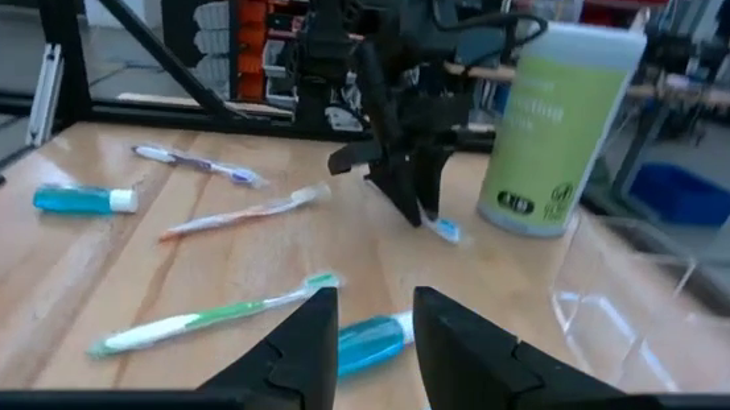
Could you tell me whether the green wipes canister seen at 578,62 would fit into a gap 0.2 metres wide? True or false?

true

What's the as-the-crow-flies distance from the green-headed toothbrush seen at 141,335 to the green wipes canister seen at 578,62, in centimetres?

43.3 centimetres

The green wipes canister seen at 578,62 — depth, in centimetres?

39.1 centimetres

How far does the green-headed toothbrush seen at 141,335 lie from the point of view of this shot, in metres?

0.286 metres

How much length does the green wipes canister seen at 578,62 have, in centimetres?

21.3 centimetres

